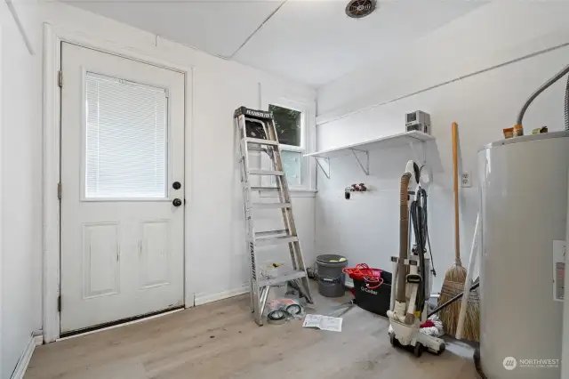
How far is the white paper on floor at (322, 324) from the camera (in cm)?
203.1
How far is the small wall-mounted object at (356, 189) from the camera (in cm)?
285.1
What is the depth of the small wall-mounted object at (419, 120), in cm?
216.6
